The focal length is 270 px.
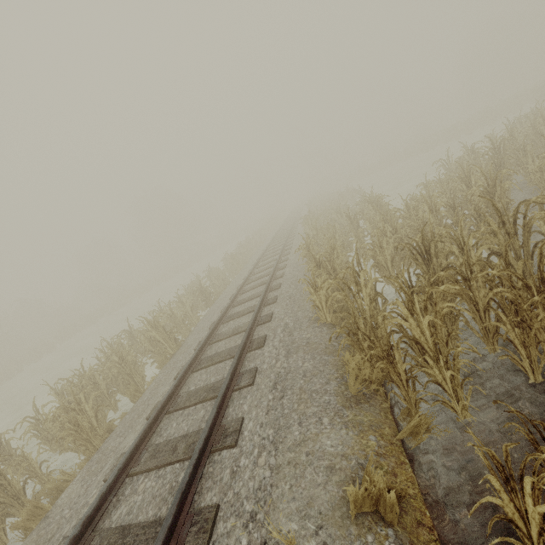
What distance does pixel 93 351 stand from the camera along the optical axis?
21.9 metres

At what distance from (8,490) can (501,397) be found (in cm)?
868

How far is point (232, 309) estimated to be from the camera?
9.88 metres

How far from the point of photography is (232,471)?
11.3 ft

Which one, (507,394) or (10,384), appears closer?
(507,394)

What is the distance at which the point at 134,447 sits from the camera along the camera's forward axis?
454cm

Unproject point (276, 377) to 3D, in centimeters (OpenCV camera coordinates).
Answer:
(7, 192, 497)

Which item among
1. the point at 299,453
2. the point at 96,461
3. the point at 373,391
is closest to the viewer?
the point at 299,453

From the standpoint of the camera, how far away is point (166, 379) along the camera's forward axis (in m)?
7.38

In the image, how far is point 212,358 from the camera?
6719 millimetres

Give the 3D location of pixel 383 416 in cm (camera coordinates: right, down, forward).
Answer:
(157, 204, 384)

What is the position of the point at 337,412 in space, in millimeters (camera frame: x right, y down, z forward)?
(910, 1958, 3809)

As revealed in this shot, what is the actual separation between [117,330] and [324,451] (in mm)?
26850

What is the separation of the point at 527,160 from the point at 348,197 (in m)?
15.3

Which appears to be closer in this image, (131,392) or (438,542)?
(438,542)

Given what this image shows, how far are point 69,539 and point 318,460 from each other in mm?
3240

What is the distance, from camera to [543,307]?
3047 millimetres

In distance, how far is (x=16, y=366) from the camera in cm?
2561

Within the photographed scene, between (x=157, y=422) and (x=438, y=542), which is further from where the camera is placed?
(x=157, y=422)

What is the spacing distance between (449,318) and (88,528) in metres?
5.93

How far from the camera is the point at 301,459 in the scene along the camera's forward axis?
10.9 feet

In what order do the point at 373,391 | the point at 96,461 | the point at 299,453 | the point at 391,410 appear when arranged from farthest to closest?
1. the point at 96,461
2. the point at 373,391
3. the point at 391,410
4. the point at 299,453
